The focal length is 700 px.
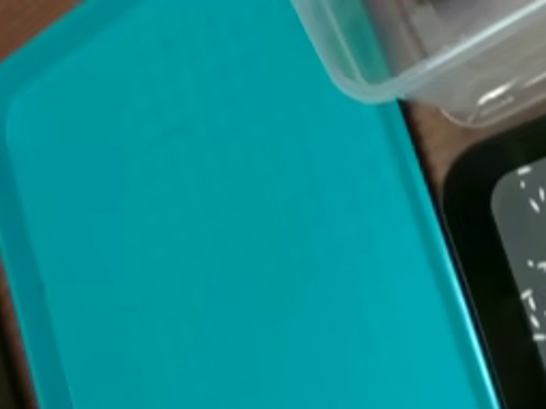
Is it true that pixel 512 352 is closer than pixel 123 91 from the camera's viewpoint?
Yes

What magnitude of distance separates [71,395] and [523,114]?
346mm

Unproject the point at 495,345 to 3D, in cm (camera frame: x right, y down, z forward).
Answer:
(10.4, 6.6, 31.1)

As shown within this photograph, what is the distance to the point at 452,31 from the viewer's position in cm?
34.5

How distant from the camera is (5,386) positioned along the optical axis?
51.1 centimetres

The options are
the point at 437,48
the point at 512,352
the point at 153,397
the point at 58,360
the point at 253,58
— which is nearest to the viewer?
the point at 512,352

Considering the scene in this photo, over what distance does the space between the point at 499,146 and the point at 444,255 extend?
0.058 metres

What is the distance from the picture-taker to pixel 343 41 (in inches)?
10.63

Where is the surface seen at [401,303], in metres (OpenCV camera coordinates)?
(0.066, 0.050, 0.349)

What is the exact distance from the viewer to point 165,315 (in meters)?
0.439

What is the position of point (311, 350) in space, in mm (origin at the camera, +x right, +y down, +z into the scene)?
(22, 80, 379)

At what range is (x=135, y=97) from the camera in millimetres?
463

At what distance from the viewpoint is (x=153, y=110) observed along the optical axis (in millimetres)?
455

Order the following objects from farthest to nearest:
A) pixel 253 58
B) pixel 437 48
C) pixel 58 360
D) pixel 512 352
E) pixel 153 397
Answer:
pixel 58 360, pixel 153 397, pixel 253 58, pixel 437 48, pixel 512 352

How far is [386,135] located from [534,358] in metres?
0.135

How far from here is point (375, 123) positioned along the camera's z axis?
1.195 ft

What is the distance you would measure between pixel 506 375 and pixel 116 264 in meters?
0.263

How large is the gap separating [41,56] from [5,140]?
69 mm

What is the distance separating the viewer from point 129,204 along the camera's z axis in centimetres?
46.2

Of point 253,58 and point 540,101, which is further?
point 253,58

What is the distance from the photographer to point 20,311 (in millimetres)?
492

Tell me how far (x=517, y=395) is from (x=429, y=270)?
0.245 feet

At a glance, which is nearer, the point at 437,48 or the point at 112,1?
the point at 437,48
